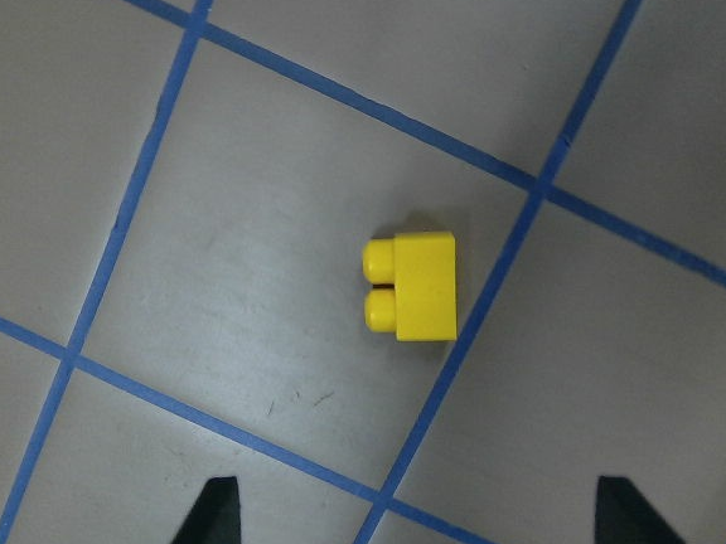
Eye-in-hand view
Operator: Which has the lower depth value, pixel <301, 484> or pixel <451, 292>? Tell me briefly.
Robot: Pixel <451, 292> is nearer.
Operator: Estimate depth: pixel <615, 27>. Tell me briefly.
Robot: Somewhere near 356 millimeters.
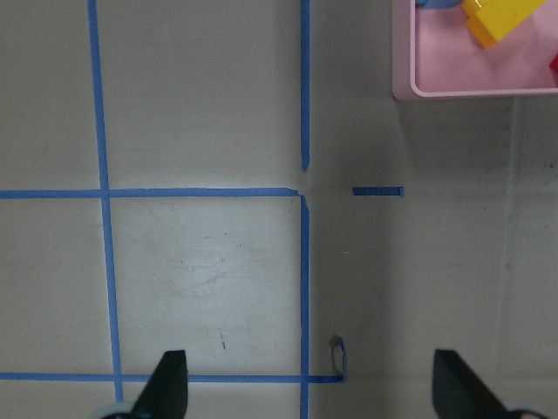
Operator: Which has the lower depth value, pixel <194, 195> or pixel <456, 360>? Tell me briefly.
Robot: Pixel <456, 360> is nearer.
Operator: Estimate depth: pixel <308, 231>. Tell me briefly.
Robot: Somewhere near 488 millimeters.
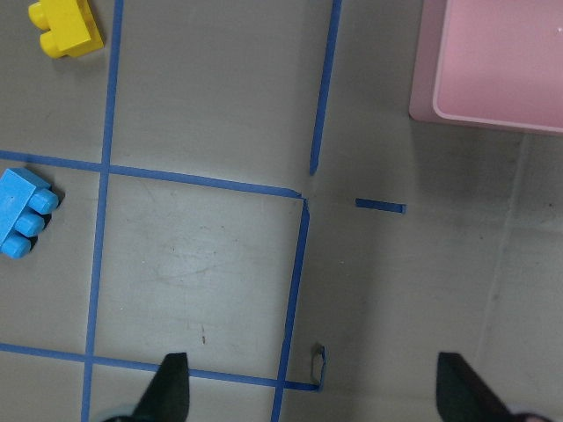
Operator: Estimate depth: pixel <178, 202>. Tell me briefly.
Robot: Somewhere near 484 millimeters.
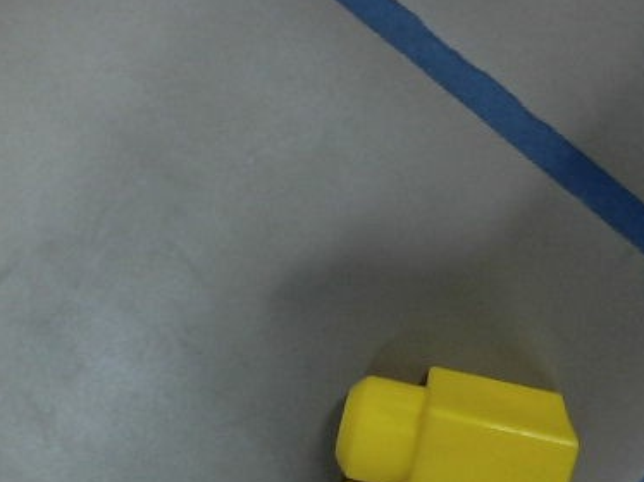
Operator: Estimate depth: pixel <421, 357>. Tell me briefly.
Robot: Somewhere near 221 millimeters.
